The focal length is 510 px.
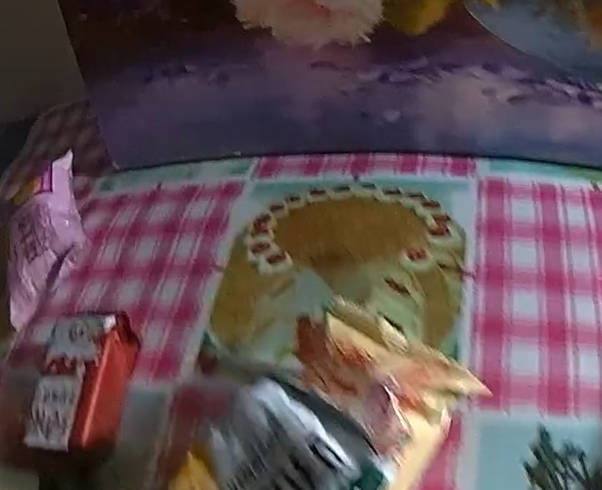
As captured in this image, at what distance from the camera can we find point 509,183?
241mm

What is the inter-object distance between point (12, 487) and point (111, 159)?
23.2 centimetres

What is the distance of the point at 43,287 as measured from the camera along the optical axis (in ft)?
0.860

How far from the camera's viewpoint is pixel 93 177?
346 mm

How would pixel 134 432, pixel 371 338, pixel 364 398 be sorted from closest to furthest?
pixel 364 398
pixel 371 338
pixel 134 432

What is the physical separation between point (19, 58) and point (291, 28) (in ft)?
1.058

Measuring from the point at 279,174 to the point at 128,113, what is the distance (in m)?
0.109

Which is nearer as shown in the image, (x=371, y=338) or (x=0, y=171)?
(x=371, y=338)

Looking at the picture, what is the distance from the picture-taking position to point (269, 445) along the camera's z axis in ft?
0.429

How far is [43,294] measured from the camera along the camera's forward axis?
0.864 feet

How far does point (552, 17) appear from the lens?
0.202 metres

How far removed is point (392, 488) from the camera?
13.5cm

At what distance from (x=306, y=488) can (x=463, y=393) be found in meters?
0.063

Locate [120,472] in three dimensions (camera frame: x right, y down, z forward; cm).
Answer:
(-8.1, 9.3, 19.6)

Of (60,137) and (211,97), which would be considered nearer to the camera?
(211,97)

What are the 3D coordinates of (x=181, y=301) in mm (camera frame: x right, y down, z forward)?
(-59, 26, 246)

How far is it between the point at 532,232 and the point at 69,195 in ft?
0.856

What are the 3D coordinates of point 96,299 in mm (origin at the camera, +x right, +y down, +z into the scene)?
(-113, 24, 265)

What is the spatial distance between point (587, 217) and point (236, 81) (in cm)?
19.4

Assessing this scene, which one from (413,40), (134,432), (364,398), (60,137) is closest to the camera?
(364,398)

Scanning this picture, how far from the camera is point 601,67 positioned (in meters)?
0.206

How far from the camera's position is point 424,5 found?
8.70 inches

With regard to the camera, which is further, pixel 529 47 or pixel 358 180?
pixel 358 180
